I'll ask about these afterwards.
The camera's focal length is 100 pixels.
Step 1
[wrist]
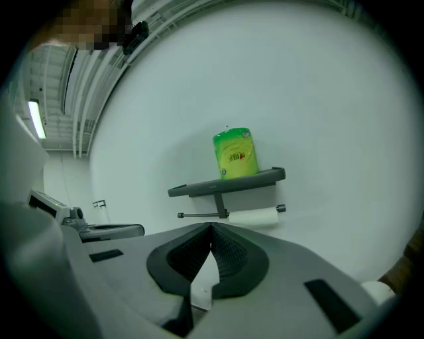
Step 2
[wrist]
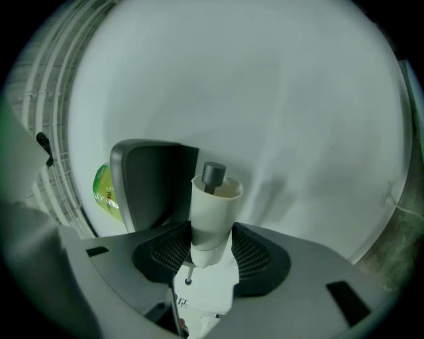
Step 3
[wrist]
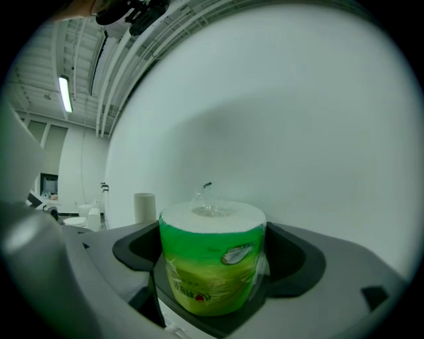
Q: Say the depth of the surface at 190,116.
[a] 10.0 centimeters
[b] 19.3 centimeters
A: [b]
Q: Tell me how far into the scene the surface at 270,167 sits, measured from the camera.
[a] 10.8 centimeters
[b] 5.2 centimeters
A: [a]
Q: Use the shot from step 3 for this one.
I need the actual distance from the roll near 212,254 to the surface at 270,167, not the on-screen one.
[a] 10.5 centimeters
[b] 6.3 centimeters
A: [a]
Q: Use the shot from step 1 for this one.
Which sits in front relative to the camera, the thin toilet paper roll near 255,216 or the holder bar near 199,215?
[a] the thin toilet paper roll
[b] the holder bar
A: [a]
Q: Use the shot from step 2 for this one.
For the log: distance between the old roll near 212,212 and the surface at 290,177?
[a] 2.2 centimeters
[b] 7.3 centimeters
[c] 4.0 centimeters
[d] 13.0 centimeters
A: [d]
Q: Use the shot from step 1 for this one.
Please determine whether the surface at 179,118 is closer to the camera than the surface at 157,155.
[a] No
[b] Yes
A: [b]
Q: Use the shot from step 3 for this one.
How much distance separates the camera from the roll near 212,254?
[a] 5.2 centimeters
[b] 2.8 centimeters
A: [a]
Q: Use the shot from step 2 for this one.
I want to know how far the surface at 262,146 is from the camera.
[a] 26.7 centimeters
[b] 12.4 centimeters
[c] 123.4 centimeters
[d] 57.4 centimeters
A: [b]
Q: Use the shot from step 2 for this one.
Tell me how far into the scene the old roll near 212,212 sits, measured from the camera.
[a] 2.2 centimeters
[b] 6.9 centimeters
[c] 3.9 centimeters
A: [b]
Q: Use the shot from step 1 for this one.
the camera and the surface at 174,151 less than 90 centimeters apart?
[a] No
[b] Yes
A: [b]
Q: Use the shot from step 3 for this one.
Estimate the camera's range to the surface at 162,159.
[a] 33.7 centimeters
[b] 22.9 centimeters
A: [b]
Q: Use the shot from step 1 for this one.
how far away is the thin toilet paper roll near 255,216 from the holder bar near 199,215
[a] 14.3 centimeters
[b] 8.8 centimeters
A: [a]
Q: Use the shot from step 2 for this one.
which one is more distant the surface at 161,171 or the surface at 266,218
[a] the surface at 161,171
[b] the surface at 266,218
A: [b]
